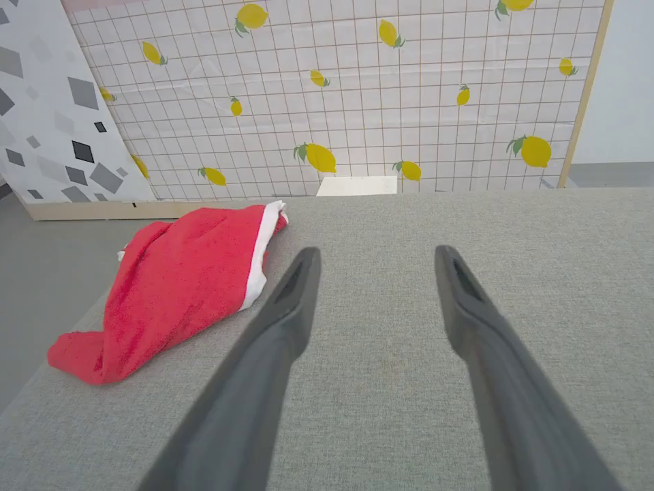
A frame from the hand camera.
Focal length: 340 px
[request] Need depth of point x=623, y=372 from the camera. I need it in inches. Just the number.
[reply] 7.8
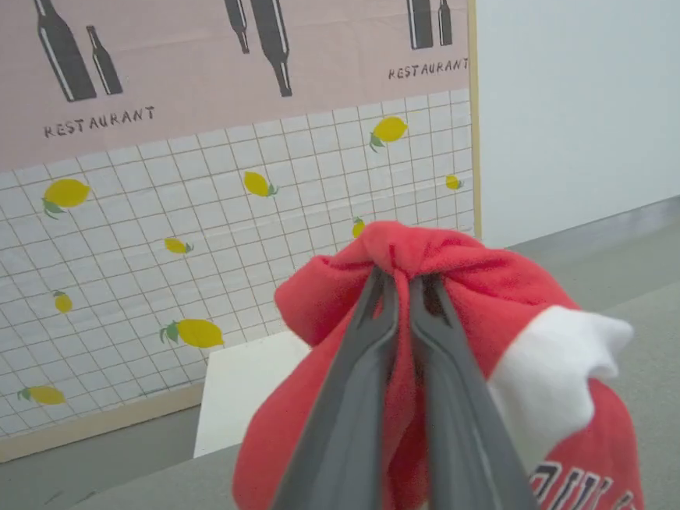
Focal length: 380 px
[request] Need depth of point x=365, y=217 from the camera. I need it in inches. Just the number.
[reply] 32.0
